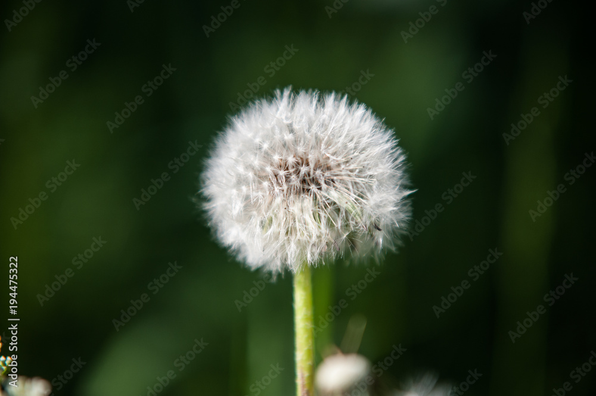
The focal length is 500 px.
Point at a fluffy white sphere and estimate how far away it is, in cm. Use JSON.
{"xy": [306, 182], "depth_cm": 10.8}
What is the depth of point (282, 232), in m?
0.102
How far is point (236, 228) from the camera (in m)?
0.109
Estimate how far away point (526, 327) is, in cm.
15.5
